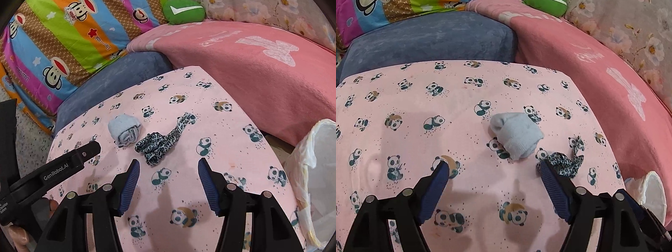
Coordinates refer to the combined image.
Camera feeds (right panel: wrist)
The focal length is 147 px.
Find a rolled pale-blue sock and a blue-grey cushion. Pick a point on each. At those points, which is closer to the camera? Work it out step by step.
Rolled pale-blue sock: pixel (516, 137), depth ≈ 16.6 cm
Blue-grey cushion: pixel (430, 41), depth ≈ 37.7 cm
Depths: 16.6 < 37.7
Answer: rolled pale-blue sock
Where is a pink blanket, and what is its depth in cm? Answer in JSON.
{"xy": [598, 79], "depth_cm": 34.0}
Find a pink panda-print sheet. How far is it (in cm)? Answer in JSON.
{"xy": [408, 115], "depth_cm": 20.1}
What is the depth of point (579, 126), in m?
0.250
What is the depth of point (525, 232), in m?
0.136
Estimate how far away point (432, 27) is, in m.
0.456
